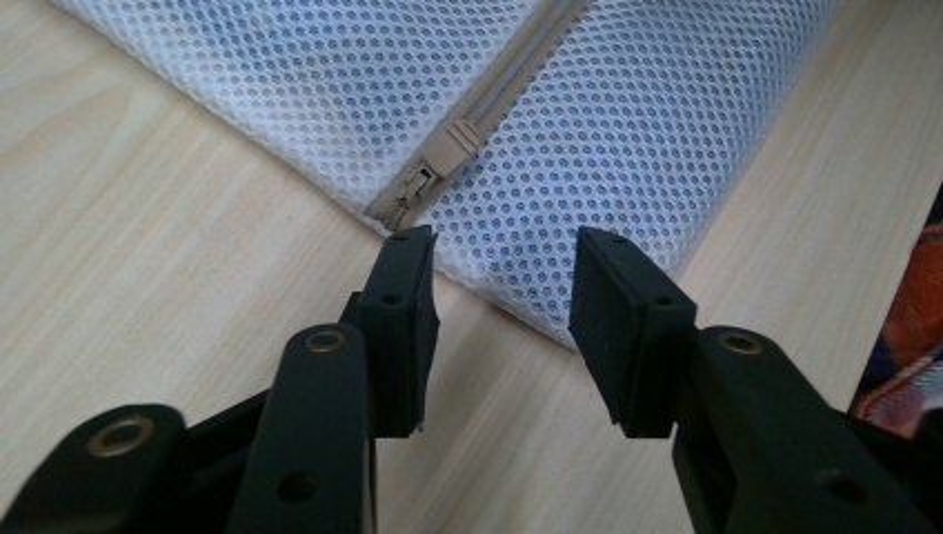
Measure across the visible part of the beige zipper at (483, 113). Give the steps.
True span ~ 1.2 cm
Edges: (465, 98), (494, 122)
Apparent span = sqrt((494 - 465)**2 + (122 - 98)**2) = 38 px
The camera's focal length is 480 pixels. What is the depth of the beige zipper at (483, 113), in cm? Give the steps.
Depth = focal length * true span / apparent span = 480 * 1.2 / 38 = 15.2 cm
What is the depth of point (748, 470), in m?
0.056
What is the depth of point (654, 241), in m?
0.152
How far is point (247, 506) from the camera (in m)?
0.047
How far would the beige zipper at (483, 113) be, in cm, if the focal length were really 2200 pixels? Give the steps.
Depth = focal length * true span / apparent span = 2200 * 1.2 / 38 = 69.5 cm
